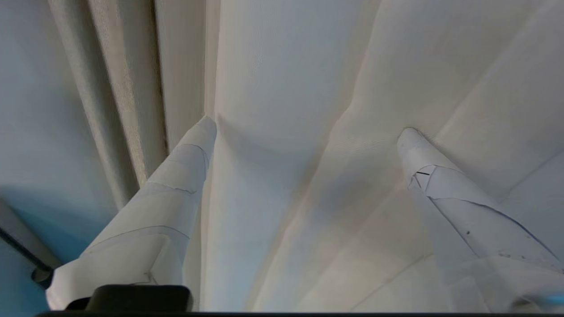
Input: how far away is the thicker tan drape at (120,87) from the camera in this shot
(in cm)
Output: Its depth is about 25.7 cm.
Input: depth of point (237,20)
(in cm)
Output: Looks like 18.8 cm.
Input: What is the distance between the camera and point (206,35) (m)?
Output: It's 0.207 m away.
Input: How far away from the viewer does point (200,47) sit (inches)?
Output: Approximately 8.4 in.
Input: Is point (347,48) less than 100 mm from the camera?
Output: No
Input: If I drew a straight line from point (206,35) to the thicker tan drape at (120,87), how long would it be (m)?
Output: Just about 0.106 m.
